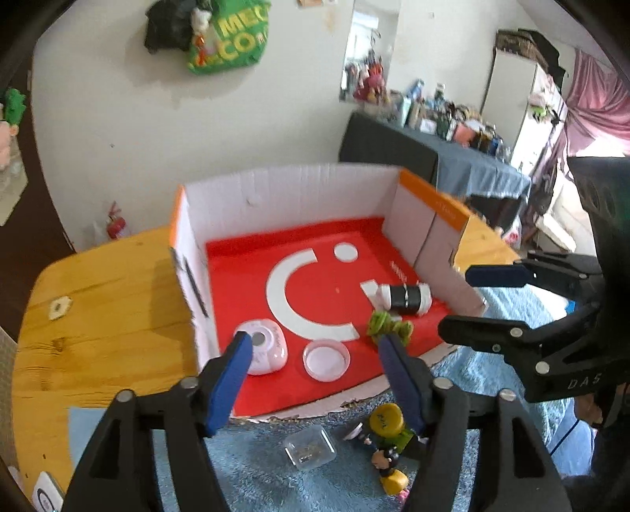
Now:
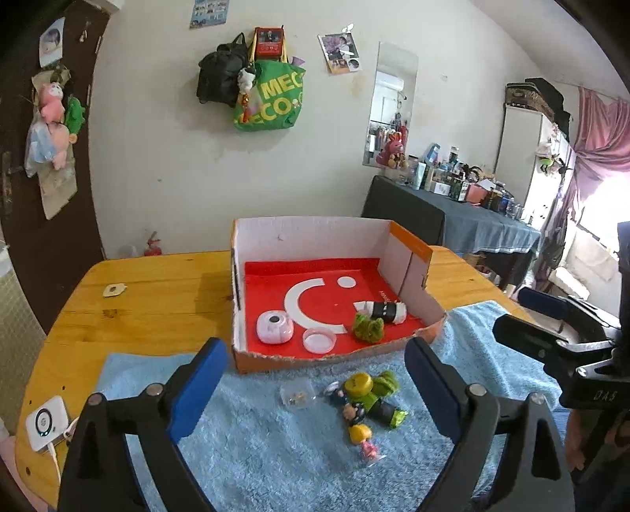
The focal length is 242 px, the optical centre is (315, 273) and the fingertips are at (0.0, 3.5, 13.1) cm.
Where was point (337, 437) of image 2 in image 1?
[368, 492]
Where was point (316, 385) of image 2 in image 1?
[332, 432]
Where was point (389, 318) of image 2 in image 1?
[411, 309]
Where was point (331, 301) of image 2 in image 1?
[331, 286]
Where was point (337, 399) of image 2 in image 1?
[362, 447]
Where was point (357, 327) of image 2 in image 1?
[377, 333]
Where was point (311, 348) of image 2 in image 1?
[316, 374]
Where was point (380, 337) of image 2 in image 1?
[406, 343]
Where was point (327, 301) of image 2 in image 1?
[324, 285]
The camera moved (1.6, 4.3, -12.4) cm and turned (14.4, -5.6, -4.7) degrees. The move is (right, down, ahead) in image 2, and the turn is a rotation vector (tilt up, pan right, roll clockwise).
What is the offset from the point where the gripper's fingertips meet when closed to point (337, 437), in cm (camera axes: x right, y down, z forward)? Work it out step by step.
In image 1: (368, 492)
Lens distortion: too large to triangulate
Depth ≈ 20.6 cm
Right of the camera ≈ 2.2 cm
Down from the camera ≈ 16.9 cm
Offset = (right, down, depth) - fingertips = (2.2, 16.9, 20.6) - (0.0, 3.5, 13.1) = (2.2, 13.4, 7.5) cm
Between the fingers? no
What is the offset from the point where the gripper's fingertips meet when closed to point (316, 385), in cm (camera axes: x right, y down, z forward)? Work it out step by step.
In image 1: (332, 432)
Lens distortion: too large to triangulate
Depth ≈ 26.2 cm
Right of the camera ≈ 0.1 cm
Down from the camera ≈ 13.1 cm
Offset = (right, down, depth) - fingertips = (0.1, 13.1, 26.2) - (0.0, 3.5, 13.1) = (0.1, 9.6, 13.1) cm
Between the fingers? no
